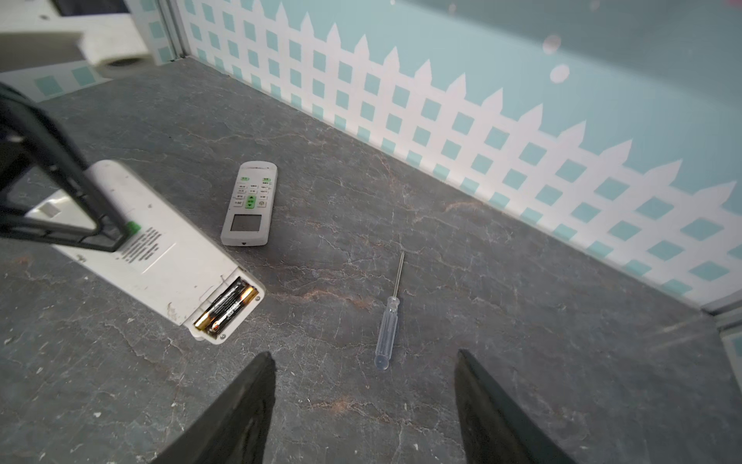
**Question:** Which half, bottom or top, does the white TCL remote control occupy after the frame is given a three-quarter turn clockwise?
**Answer:** bottom

**Question:** Suppose the lens faces north horizontally: is the white TCL remote control more to the east or west of the image centre?
**Answer:** west

